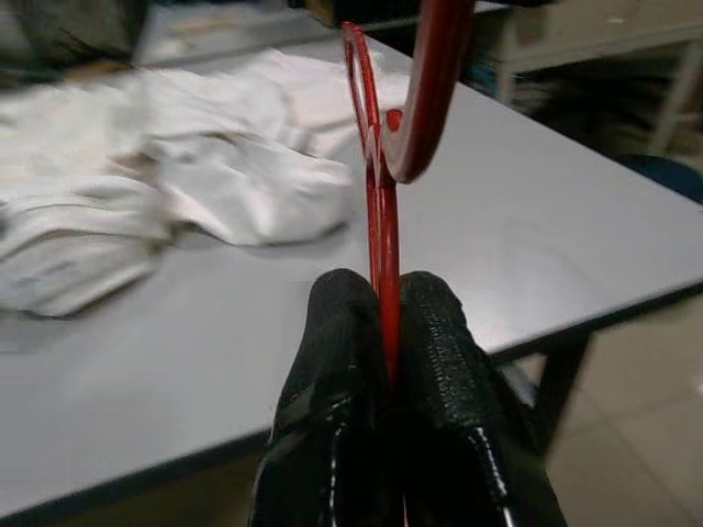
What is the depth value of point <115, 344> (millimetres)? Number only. 235
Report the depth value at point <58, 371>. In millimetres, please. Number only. 223
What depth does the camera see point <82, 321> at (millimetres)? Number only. 251
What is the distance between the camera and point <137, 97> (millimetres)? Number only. 416
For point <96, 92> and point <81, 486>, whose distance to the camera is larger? point <96, 92>
